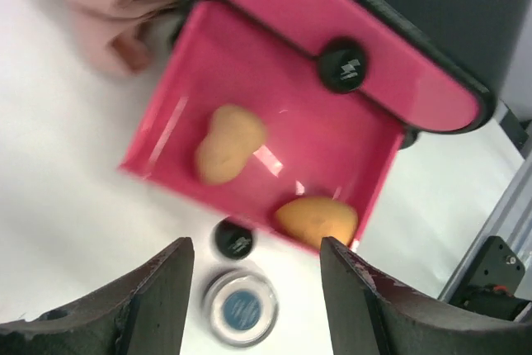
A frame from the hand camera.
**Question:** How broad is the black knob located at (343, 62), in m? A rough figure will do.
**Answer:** 0.03 m, roughly.

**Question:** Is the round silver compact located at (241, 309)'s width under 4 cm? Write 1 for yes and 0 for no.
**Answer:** 0

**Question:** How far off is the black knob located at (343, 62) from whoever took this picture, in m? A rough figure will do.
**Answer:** It's about 0.19 m away.

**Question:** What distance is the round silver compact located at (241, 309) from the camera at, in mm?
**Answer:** Estimated at 300 mm.

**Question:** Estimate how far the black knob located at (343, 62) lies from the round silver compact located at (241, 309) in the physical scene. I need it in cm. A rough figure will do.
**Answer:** Straight line: 21 cm.

